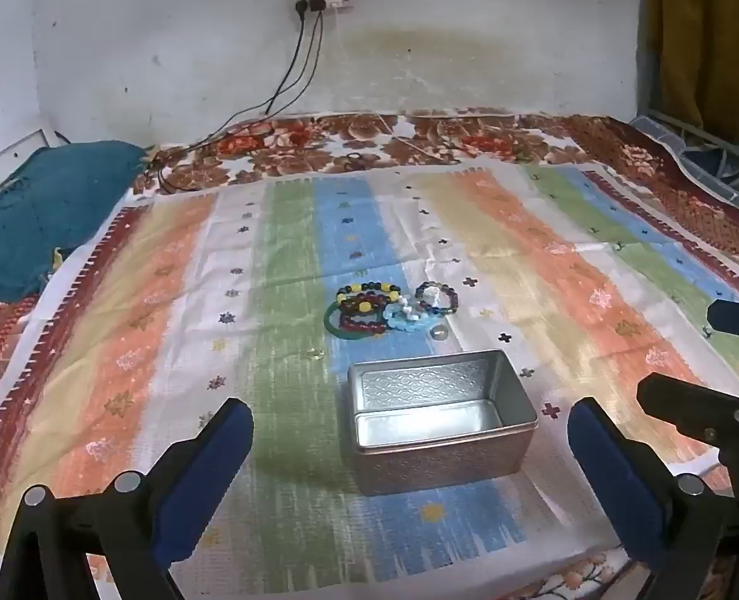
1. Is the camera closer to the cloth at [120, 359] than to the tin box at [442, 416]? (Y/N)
N
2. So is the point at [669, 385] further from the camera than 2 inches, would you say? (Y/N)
Y
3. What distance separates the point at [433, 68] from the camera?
roughly 39.6 inches
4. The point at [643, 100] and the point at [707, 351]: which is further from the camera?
the point at [643, 100]
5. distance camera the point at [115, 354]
roughly 16.8 inches
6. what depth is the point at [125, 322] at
roughly 18.8 inches
